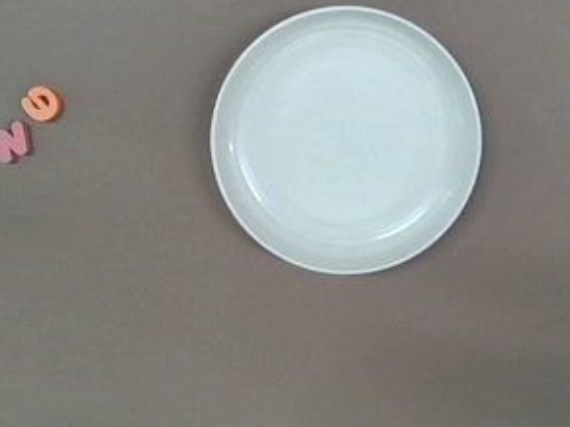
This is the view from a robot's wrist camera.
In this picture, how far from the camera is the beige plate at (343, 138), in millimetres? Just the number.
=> 571
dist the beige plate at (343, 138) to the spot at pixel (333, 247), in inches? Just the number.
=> 3.3
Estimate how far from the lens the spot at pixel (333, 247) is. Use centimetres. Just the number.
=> 58.6
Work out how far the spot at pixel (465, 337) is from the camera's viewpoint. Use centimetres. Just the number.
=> 60.6
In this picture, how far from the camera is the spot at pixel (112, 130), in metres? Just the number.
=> 0.590
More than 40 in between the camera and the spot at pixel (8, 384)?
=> No.
